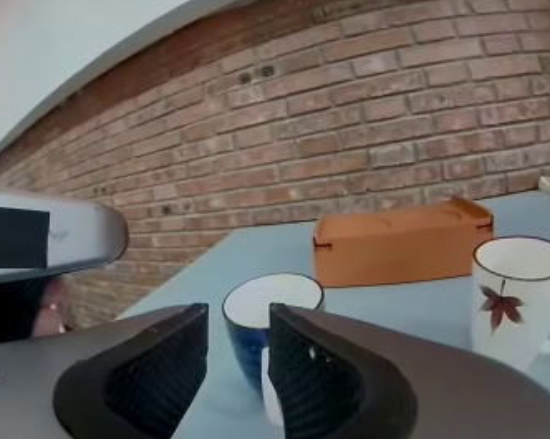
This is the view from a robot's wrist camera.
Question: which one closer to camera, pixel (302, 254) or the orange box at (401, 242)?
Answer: orange box at (401, 242)

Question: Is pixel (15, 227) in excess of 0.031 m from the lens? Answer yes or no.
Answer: Yes

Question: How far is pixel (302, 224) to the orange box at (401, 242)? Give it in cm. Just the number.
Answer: 38.5

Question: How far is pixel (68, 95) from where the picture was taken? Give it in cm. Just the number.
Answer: 77.3

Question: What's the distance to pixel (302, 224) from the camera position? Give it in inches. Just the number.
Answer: 27.2

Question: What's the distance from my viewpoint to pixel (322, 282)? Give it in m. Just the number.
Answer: 0.358

